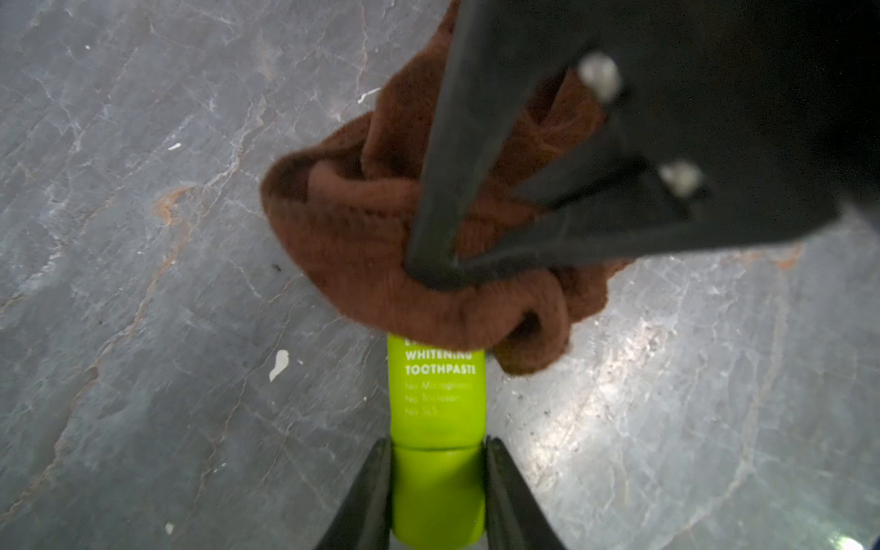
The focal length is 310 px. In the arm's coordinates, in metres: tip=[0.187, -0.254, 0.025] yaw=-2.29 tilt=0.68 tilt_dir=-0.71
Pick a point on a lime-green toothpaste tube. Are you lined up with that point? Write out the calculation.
Lime-green toothpaste tube: at (436, 394)
Spot straight below the gripper: (437, 451)
Offset right in the picture: about 0.000 m
Offset up in the picture: about 0.018 m
Picture right, in the arm's axes = (cos(yaw), sin(yaw)) = (cos(-2.29), sin(-2.29)) = (-0.659, -0.752)
Picture up, in the arm's axes = (-sin(yaw), cos(yaw)) = (0.752, -0.659)
Move = offset right * picture right + offset up * picture up = 0.000 * (-0.659, -0.752) + 0.018 * (0.752, -0.659) = (0.014, -0.012) m
New position = tip + move = (0.187, -0.254) + (0.014, -0.012) = (0.201, -0.266) m
Distance to move = sqrt(0.014^2 + (-0.012)^2) = 0.018 m
Lined up (within 0.02 m)? 0.018 < 0.02, so yes
